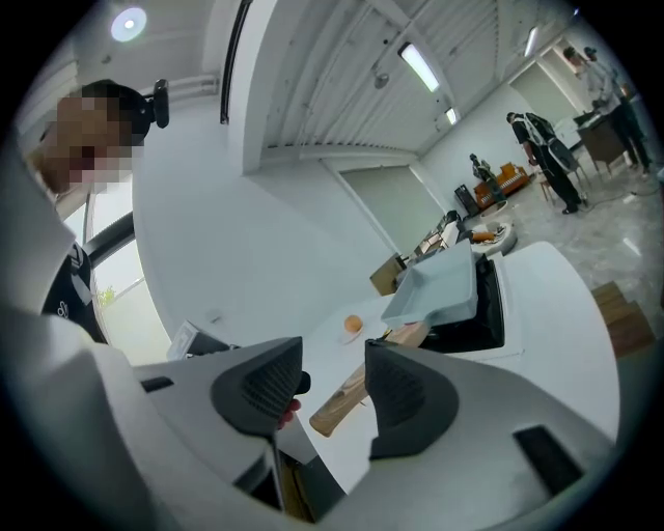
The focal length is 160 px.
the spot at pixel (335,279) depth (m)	1.48
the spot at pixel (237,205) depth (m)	1.29
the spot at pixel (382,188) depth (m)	3.05
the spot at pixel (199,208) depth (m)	1.12
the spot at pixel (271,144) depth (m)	1.58
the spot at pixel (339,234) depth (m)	1.70
